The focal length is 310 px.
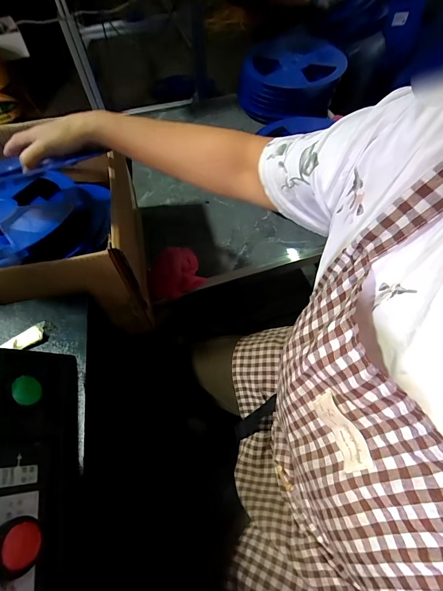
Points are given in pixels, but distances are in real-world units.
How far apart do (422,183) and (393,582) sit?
270 millimetres

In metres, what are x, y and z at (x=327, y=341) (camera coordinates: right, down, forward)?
(0.082, 0.035, 0.240)

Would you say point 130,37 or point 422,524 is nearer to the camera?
point 422,524

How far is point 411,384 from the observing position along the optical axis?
0.682ft

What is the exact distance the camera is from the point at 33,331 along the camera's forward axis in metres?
0.44

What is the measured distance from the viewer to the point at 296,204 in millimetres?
342

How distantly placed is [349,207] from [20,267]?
43.4cm

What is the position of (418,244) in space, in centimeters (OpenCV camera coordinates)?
(13.8, -3.6, 21.7)

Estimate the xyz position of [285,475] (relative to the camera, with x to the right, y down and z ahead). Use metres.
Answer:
(0.085, 0.240, 0.414)

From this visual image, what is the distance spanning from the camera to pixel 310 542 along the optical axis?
1.373ft

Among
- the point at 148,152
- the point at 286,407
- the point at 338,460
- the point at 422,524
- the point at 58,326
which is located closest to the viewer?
the point at 422,524

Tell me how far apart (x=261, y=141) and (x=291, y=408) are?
0.31m

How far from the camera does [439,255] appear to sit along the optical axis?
19.9 cm

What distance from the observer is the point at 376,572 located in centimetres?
22.1

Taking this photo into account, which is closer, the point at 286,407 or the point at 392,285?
the point at 392,285

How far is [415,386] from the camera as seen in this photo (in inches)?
8.07

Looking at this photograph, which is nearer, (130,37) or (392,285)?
(392,285)

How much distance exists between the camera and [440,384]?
190 millimetres

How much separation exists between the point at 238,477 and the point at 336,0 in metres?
1.90

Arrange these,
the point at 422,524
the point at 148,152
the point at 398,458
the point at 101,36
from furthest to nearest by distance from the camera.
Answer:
the point at 101,36 > the point at 148,152 > the point at 398,458 > the point at 422,524

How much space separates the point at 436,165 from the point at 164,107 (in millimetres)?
1822

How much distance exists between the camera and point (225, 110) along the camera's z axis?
113.0 centimetres
